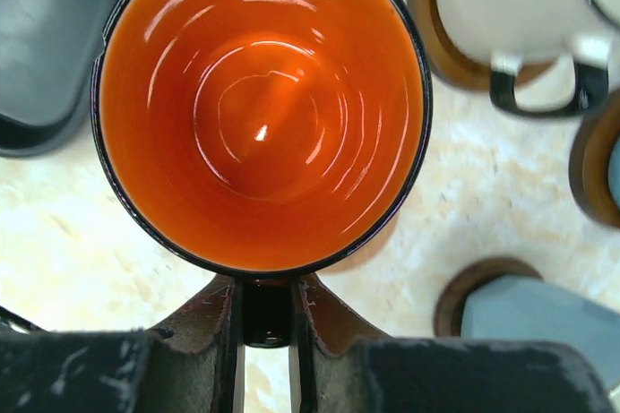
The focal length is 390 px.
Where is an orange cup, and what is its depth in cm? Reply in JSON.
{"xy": [262, 84], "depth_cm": 14.2}
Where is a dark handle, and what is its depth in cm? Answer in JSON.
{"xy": [589, 93], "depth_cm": 15.5}
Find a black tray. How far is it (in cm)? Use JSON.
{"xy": [2, 44], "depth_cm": 20.6}
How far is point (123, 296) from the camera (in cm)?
24.5
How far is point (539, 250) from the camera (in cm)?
27.9
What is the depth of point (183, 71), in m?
0.125
